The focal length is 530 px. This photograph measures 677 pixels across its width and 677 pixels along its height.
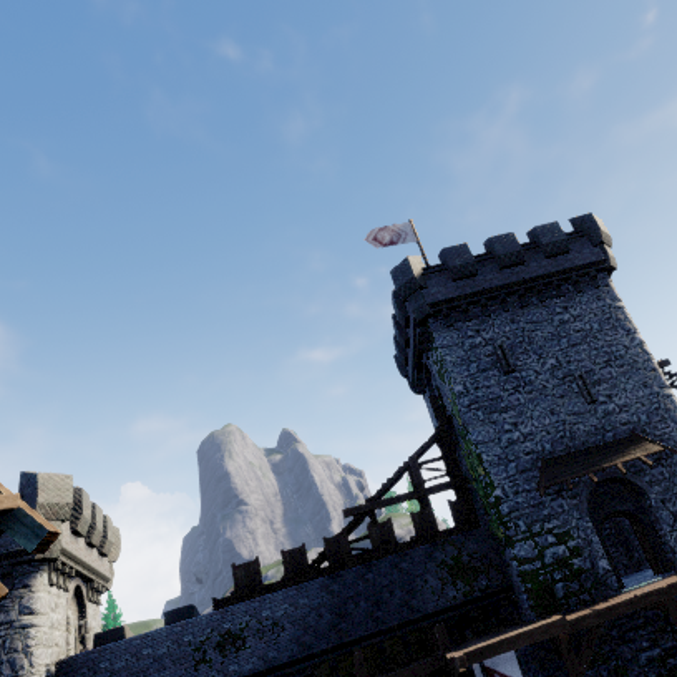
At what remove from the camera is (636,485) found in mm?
21055

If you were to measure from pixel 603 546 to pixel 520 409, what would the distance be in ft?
21.7

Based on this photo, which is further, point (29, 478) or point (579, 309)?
point (579, 309)

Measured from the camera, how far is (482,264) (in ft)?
86.7

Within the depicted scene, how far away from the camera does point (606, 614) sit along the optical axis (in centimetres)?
1663

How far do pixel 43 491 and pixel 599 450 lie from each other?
2260 centimetres

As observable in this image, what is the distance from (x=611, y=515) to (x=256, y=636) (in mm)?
15484

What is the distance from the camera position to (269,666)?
69.0 feet

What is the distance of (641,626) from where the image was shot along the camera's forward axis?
18.3 meters

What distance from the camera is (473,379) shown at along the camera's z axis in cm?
2413

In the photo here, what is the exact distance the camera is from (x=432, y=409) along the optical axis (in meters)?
30.4

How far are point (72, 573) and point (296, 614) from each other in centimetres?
984

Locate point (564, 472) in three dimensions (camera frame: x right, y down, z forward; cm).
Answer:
(964, 567, 2117)

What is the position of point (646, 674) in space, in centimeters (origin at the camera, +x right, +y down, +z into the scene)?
(1102, 1202, 1740)

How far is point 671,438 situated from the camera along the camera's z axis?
2165 centimetres

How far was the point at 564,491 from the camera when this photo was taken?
21.3 meters

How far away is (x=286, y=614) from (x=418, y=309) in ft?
47.6

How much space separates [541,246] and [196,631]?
23.2 metres

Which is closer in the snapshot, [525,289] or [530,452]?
[530,452]

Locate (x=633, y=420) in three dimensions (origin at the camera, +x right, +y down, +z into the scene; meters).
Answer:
(13.38, 3.75, 22.24)

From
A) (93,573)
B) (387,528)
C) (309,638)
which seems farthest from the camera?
(93,573)

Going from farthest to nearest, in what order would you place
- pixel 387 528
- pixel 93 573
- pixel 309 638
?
pixel 93 573, pixel 387 528, pixel 309 638
